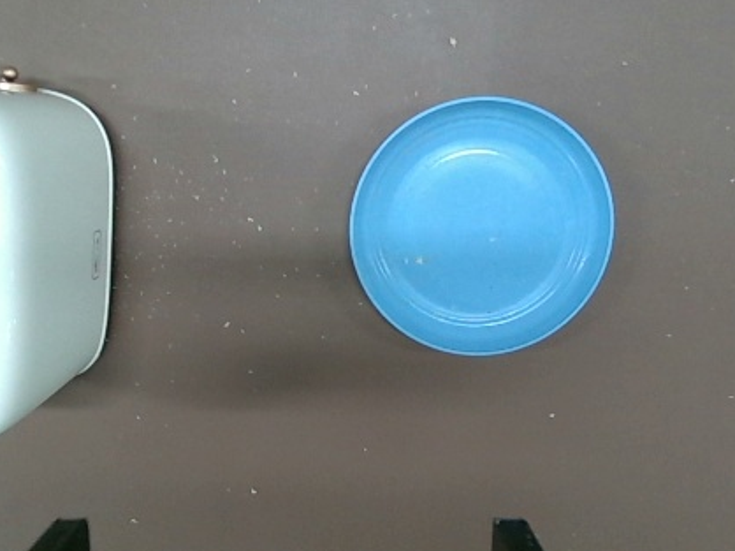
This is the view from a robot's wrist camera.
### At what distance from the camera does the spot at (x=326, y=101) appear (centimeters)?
52.4

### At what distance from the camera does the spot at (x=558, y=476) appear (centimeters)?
59.4

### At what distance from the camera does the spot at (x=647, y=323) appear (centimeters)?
56.4

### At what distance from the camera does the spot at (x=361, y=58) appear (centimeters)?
51.7

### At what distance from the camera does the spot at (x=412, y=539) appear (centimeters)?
60.8

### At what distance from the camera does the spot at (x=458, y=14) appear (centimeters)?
51.1

